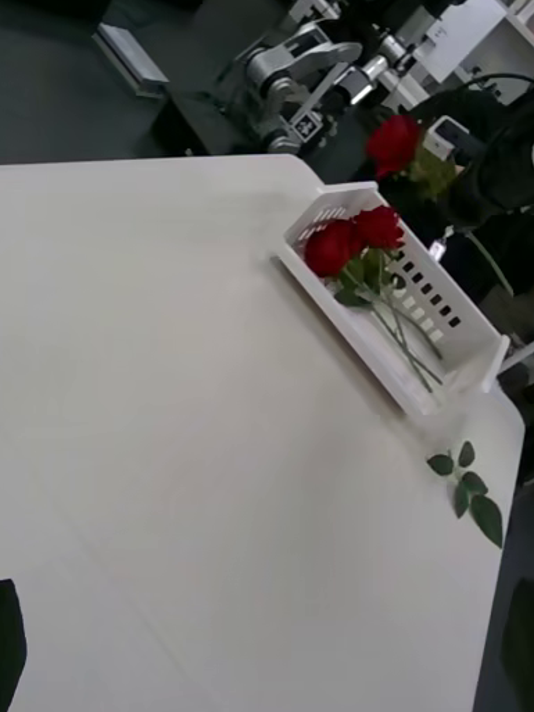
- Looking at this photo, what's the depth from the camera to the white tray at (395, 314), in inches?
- roughly 37.1 inches
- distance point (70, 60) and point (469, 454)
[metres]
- roughly 2.329 metres
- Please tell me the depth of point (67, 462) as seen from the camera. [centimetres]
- roughly 42.0 centimetres
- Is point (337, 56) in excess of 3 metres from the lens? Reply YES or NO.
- NO
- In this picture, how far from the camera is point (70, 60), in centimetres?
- roughly 225.3 centimetres
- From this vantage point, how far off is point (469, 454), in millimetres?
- roughly 795 millimetres
